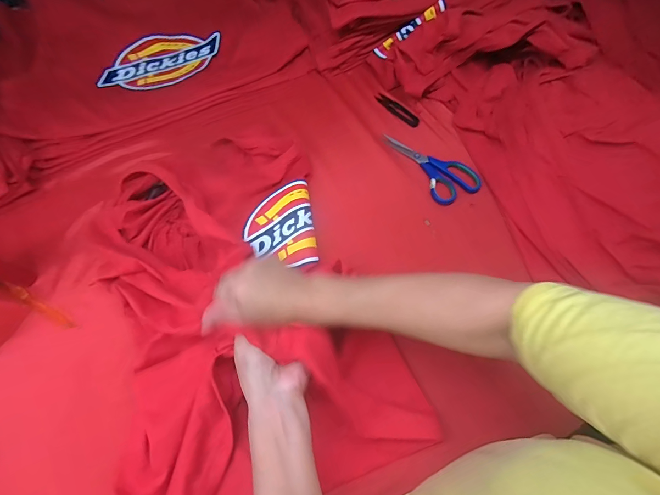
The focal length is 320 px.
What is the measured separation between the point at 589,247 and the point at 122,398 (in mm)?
642

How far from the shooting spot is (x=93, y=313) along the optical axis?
1.478ft

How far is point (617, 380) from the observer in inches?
7.20

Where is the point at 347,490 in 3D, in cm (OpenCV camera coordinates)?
(2.0, 27.6, 36.5)

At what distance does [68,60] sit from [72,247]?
1.204 feet

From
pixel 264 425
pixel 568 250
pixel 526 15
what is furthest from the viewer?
pixel 526 15

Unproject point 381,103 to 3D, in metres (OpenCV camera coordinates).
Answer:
(0.095, -0.266, 0.597)

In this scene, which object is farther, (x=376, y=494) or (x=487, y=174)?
(x=487, y=174)

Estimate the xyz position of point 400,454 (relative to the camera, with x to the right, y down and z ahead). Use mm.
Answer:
(83, 245, 382)

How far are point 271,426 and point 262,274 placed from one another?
146 mm

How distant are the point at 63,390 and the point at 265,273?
0.320m

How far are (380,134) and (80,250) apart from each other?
1.681 ft

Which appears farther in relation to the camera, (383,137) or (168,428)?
(383,137)

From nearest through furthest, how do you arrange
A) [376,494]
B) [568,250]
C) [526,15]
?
[376,494], [568,250], [526,15]

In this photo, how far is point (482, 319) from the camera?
275 mm

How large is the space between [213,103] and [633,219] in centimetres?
66.4

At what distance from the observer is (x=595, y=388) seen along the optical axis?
0.633 ft

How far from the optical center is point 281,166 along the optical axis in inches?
20.08

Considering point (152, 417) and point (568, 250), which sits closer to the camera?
point (152, 417)

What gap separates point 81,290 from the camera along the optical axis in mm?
465

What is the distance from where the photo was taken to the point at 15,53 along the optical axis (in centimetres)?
57.3

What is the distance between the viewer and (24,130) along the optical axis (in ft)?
1.669

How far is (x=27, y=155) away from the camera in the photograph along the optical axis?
50.6 cm
